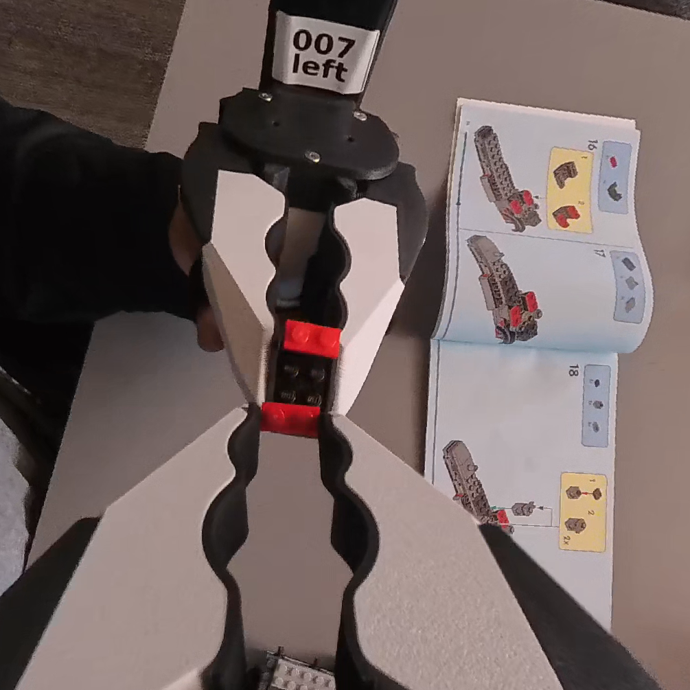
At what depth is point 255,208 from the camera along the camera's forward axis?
0.683 ft

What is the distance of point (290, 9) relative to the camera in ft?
0.758

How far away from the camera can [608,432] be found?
38.0 cm

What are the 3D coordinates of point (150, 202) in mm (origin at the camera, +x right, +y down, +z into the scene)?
(-111, -75, 328)

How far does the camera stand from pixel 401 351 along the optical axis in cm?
38.7

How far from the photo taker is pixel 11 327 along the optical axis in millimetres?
405

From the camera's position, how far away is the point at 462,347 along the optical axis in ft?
1.278

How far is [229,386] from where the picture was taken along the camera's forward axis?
1.215 feet

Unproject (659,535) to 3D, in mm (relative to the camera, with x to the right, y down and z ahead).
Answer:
(205, 127, 363)

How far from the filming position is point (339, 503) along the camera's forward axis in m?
0.102

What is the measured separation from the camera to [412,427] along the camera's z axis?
372 millimetres

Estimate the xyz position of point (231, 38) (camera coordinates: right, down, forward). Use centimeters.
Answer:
(-8.5, -21.1, 45.3)
